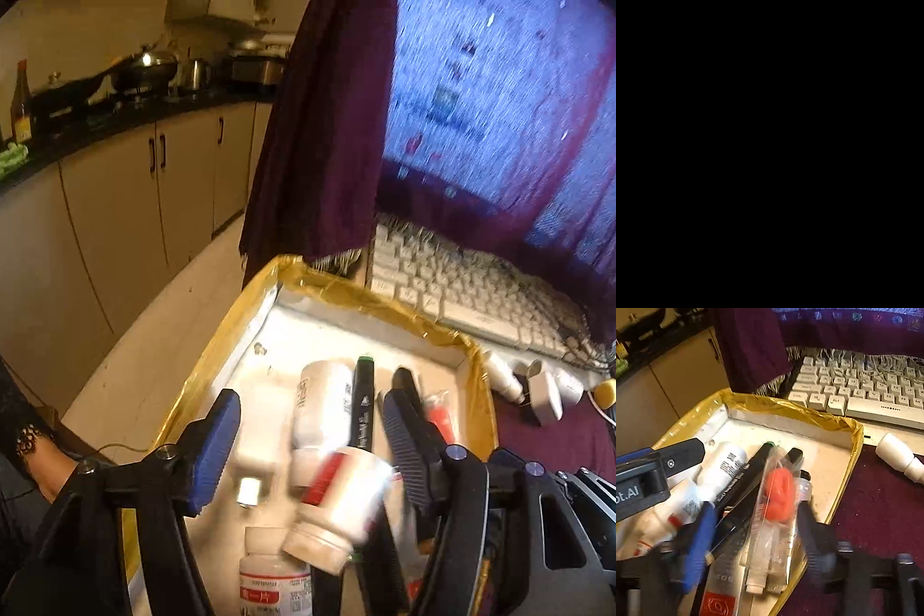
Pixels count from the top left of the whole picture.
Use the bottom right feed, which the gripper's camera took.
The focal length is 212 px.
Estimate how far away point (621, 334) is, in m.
0.727
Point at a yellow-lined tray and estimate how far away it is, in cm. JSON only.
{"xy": [854, 439], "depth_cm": 17.6}
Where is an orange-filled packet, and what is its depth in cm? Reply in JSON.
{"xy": [777, 497], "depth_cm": 15.0}
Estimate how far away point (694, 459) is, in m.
0.144
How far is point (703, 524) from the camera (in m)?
0.100
